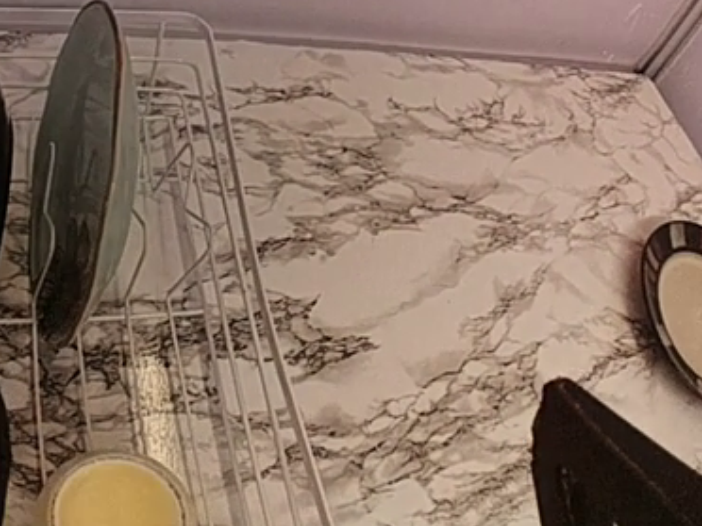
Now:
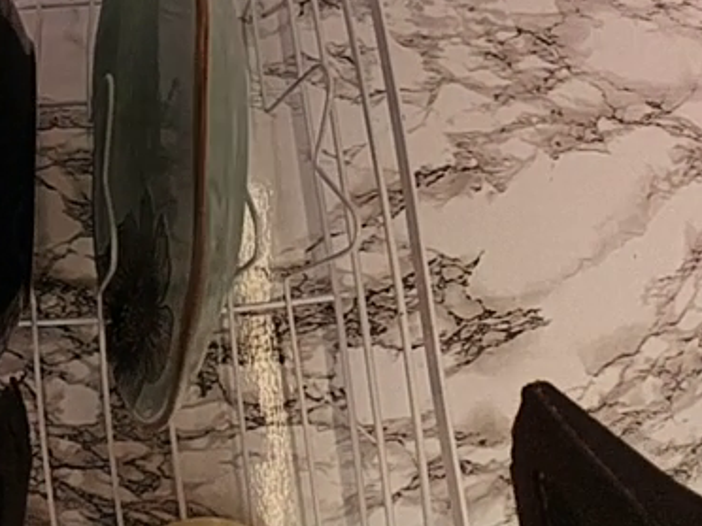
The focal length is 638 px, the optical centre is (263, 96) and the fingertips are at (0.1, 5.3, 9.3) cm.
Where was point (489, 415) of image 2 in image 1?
[336, 413]
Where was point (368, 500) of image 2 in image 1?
[242, 475]
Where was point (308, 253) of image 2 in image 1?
[185, 292]
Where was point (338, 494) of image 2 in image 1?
[217, 469]
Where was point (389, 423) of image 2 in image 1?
[254, 415]
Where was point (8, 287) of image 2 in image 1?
out of view
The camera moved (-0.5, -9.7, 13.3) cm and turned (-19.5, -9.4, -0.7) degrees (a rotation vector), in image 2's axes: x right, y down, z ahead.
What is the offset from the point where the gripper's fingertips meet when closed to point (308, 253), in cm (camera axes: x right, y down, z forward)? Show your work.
Match in image 1: (185, 292)
Lens distortion: small
With the camera's turn undone = (185, 292) rotated by (19.5, 9.4, 0.7) degrees = (291, 68)
Parallax in y = 68 - 253 = -185 px
Pixels from centre = 68 - 96 = -28 px
Depth = (focal length * move down - pixels from centre * move ahead) / parallax = (638 * (-9.7) - (-28) * 13.3) / (-185) = (-6188.6 - (-372.4)) / (-185) = -5816.2 / (-185) = 31.4 cm
Right of the camera ~ 2.3 cm
Down from the camera ~ 7.9 cm
Offset = (right, down, depth) - fingertips = (2.3, 7.9, 31.4) - (0.1, 5.3, 9.3) = (2.2, 2.6, 22.1) cm
Between the fingers? no
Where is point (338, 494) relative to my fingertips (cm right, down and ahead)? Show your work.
Match in image 1: (217, 469)
Lens distortion: significant, but it mostly cancels in the depth
With the camera's turn undone = (217, 469) rotated by (19.5, 9.4, 0.7) degrees = (319, 218)
Parallax in y = 218 - 494 = -276 px
Pixels from centre = 218 - 96 = 122 px
Depth = (focal length * move down - pixels from centre * move ahead) / parallax = (638 * (-9.7) - 122 * 13.3) / (-276) = (-6188.6 - 1622.6) / (-276) = -7811.2 / (-276) = 28.3 cm
Right of the camera ~ 3.9 cm
Down from the camera ~ 20.5 cm
Offset = (right, down, depth) - fingertips = (3.9, 20.5, 28.3) - (0.1, 5.3, 9.3) = (3.8, 15.2, 19.0) cm
Between the fingers? no
